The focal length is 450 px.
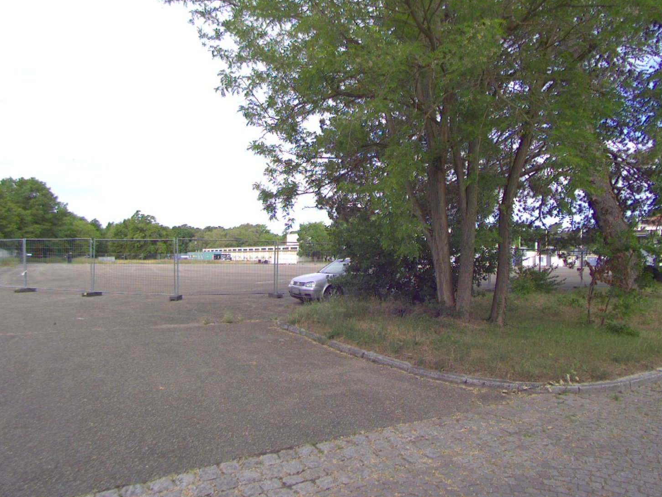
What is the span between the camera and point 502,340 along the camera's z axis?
7.25m

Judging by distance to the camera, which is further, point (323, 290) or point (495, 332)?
point (323, 290)

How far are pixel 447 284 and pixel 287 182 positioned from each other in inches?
188

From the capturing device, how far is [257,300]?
1402 centimetres

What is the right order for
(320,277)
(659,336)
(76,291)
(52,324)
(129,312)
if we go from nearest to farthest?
(659,336) → (52,324) → (129,312) → (320,277) → (76,291)

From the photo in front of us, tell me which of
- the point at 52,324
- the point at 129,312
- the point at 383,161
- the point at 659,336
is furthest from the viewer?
the point at 129,312

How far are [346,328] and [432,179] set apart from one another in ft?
12.0

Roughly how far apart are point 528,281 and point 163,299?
1393 cm

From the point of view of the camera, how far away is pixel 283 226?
11.4 meters

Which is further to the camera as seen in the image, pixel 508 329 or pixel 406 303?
pixel 406 303

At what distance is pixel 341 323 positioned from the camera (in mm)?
8202

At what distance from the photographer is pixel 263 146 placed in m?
9.60

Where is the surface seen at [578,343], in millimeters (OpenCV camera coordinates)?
(3776, 1400, 7160)

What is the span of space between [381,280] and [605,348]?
198 inches

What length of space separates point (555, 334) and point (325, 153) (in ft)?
21.7

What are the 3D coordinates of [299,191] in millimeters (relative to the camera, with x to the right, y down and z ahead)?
(-760, -1286, 10549)

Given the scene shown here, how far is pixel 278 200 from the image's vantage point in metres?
12.0

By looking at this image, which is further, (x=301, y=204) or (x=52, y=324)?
(x=301, y=204)

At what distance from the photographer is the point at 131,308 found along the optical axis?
11567 millimetres

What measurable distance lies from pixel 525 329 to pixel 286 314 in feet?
16.7

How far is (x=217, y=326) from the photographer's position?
366 inches

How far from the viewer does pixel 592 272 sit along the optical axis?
900cm

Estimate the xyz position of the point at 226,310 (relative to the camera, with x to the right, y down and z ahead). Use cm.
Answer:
(-260, 148, 1099)
